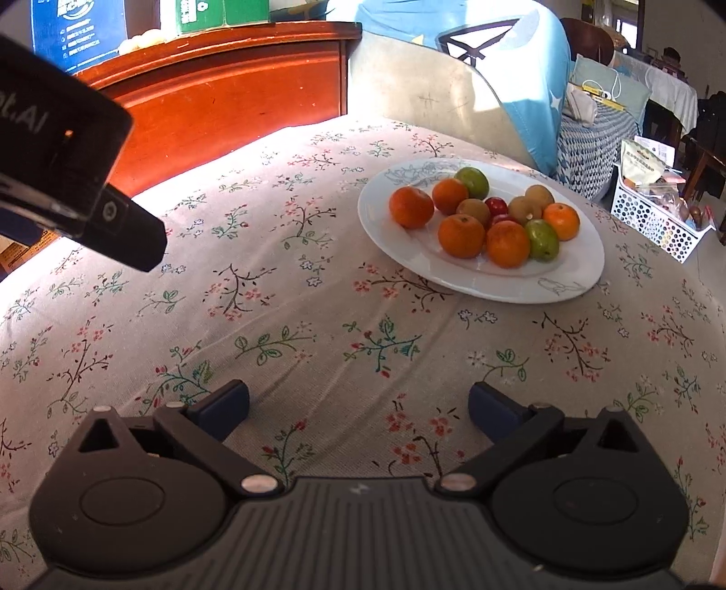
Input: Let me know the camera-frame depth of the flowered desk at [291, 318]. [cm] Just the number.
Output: 18.9
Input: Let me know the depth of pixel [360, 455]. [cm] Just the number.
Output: 13.2
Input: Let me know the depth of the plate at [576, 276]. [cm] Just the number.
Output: 19.6
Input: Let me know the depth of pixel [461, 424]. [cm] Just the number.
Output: 14.2
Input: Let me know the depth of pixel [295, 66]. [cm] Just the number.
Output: 37.2
